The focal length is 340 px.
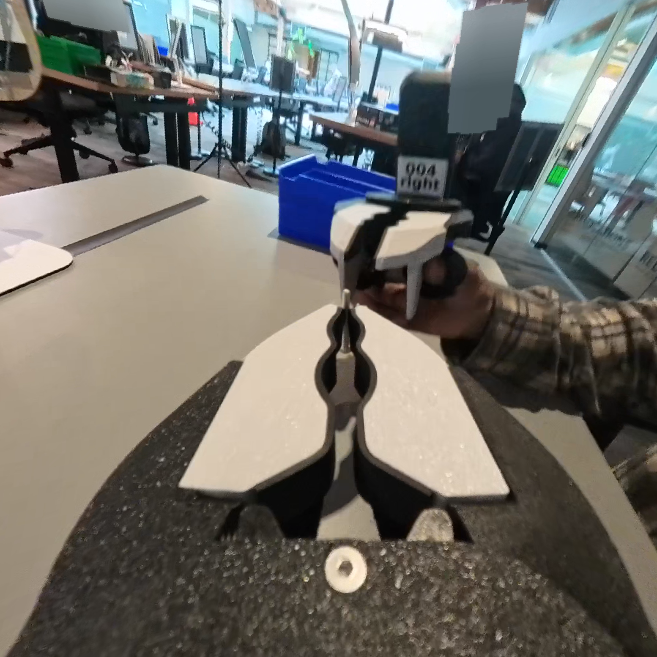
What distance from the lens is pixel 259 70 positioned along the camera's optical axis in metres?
4.638

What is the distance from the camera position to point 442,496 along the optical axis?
0.061 meters

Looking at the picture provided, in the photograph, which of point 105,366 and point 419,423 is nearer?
point 419,423

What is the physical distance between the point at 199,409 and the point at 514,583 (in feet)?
0.226

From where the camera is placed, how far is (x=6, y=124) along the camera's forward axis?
338.9 centimetres

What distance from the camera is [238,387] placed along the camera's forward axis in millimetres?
87

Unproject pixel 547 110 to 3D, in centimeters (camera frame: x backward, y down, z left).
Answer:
(-472.8, -310.3, -314.3)

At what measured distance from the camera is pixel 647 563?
0.220m

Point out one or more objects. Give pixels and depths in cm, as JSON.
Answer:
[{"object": "plaid sleeve", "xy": [602, 351], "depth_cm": 32.8}, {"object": "grey table", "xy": [119, 324], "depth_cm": 32.4}, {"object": "blue bin", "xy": [316, 201], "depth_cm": 53.1}]

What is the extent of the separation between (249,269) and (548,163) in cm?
531.6

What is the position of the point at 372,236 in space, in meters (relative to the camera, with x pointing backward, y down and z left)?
(-0.199, -0.054, -0.027)

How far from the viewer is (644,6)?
3.284m

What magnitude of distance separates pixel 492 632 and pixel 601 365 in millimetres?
388

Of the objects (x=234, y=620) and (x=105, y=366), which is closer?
(x=234, y=620)

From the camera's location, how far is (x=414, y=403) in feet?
0.267

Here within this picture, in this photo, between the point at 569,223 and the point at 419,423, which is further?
the point at 569,223

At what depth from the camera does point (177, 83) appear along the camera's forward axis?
8.702ft

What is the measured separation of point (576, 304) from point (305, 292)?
0.318m
